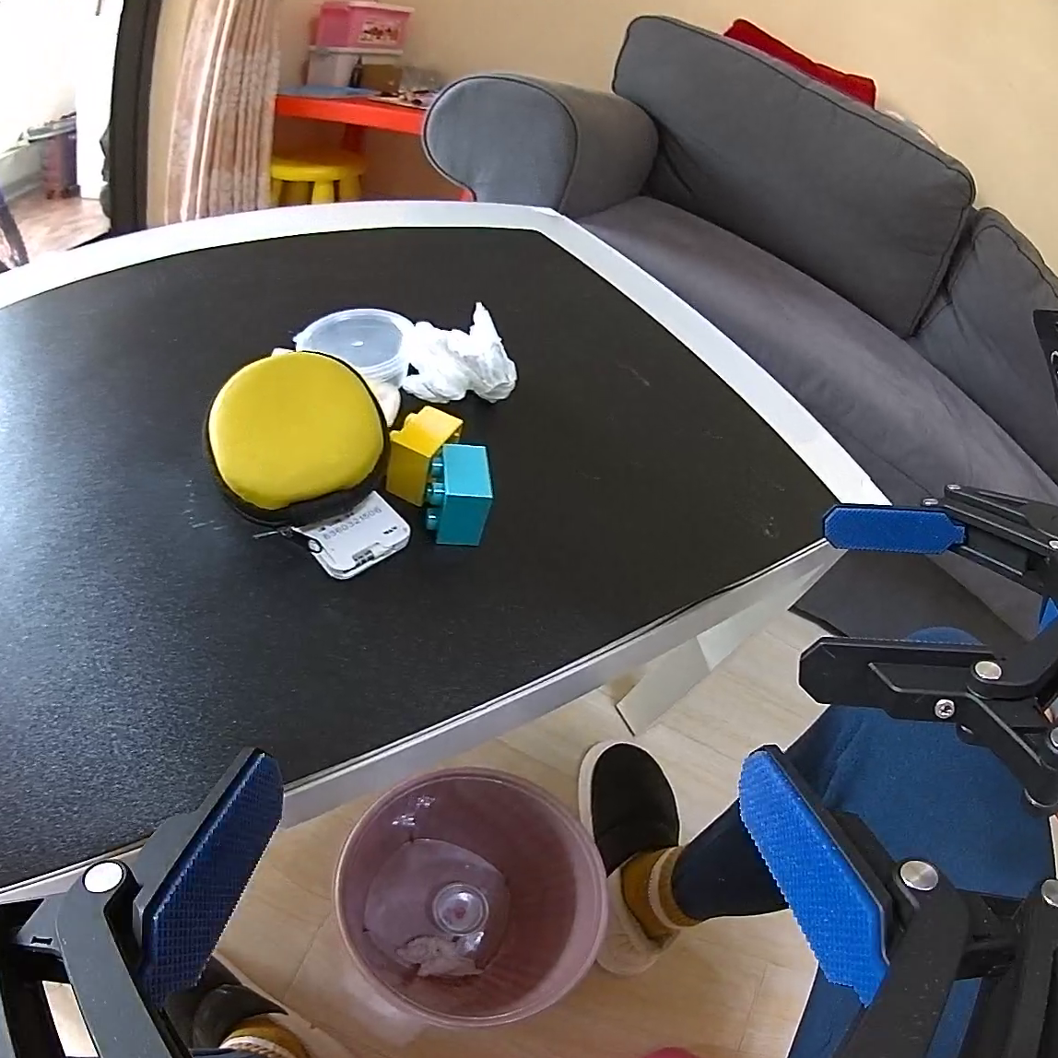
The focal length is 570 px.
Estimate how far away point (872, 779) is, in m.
0.248
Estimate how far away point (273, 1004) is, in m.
0.402
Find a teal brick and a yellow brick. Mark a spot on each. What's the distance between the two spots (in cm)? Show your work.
Teal brick: pixel (464, 491), depth ≈ 22.0 cm
Yellow brick: pixel (422, 456), depth ≈ 22.7 cm
Gap in the image plane ≈ 2.5 cm
Depth gap = 22.7 - 22.0 = 0.7 cm
Straight-line distance = √(gap in the image plane² + depth gap²) = √(2.5² + 0.7²) = 2.6 cm
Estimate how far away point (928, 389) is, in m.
0.711
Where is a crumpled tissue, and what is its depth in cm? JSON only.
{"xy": [445, 953], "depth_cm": 50.2}
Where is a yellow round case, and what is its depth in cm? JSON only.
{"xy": [292, 446], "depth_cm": 19.7}
